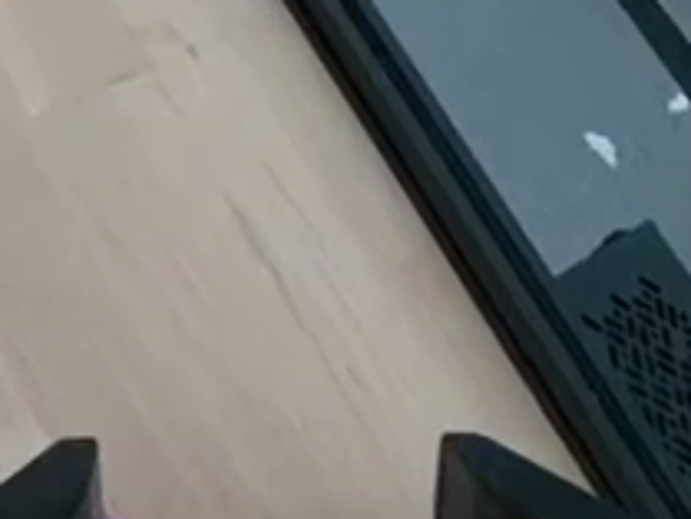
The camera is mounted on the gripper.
**Could you estimate how far the spot at pixel (600, 332) is from the camera (centimeters)?**
75.5 centimeters.

**Quick one: depth of the spot at pixel (490, 84) (centimeters)?**
156.5 centimeters.

**If I'm looking through this camera, how far away is the spot at pixel (431, 451) (centimeters)?**
36.1 centimeters.

**Measured from the camera, is the spot at pixel (123, 444) farther than the spot at pixel (133, 71)? Write 1 for yes and 0 for no.**
0

**distance the spot at pixel (490, 84) and the spot at pixel (600, 332)
(in centimeters)**
86.2 centimeters.

**How far does the spot at pixel (600, 130) lie from the point of view of this shot (centimeters)?**
160.7 centimeters.

**What distance separates the spot at pixel (193, 285) from the camera (centimeters)?**
35.0 centimeters.

